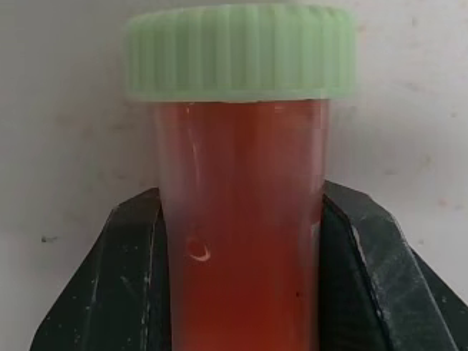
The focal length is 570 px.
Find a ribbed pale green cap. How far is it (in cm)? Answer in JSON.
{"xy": [239, 52], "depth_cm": 7.2}
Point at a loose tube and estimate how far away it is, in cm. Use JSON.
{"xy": [239, 239], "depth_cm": 7.8}
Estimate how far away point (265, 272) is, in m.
0.078
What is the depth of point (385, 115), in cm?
10.2
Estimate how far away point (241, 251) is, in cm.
7.8
